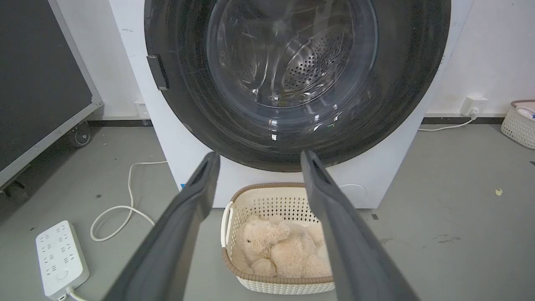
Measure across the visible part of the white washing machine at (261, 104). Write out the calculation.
Real size ≈ 58.7 cm
Edges: (146, 104), (429, 104)
Size in the image = 429 - 146 = 283 px
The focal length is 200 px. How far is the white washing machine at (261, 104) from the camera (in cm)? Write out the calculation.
Distance from the camera = focal length × real size / size in the image = 200 × 58.7 / 283 = 41.5 cm
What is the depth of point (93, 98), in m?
0.970
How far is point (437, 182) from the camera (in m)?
0.736
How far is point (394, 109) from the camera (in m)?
0.369
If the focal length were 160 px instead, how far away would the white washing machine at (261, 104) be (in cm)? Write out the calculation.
Distance from the camera = focal length × real size / size in the image = 160 × 58.7 / 283 = 33.2 cm
